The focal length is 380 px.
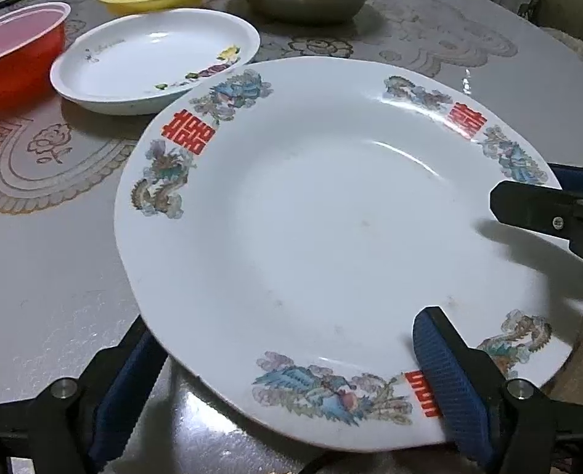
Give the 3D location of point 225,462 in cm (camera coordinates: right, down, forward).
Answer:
(-2.3, 7.9, 11.4)

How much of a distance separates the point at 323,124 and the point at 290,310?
0.104 metres

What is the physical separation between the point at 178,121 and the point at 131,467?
144mm

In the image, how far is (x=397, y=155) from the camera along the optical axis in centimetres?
19.2

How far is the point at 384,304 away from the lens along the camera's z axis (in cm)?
14.1

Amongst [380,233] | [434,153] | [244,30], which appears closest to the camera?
[380,233]

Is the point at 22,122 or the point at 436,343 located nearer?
the point at 436,343

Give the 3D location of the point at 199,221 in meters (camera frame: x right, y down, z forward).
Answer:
(-0.035, -0.006, 0.141)

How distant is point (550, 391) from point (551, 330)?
1.88 inches

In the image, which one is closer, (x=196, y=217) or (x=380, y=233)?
(x=196, y=217)

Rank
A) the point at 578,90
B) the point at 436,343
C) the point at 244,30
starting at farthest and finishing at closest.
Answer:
the point at 578,90, the point at 244,30, the point at 436,343

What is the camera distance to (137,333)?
9.7 centimetres

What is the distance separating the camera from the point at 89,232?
0.541ft

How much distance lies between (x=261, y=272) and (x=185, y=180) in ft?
0.156

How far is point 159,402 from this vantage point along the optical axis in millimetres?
124

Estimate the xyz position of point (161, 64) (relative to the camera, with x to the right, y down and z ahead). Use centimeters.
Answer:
(-9.9, -12.9, 25.4)

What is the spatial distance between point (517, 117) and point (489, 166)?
14.2cm

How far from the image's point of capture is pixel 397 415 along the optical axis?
9.4cm

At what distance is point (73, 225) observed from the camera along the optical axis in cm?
16.6

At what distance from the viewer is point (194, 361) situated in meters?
0.096

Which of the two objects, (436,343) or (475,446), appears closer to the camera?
(475,446)

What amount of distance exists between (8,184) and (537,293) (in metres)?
0.276

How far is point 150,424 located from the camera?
0.389 ft
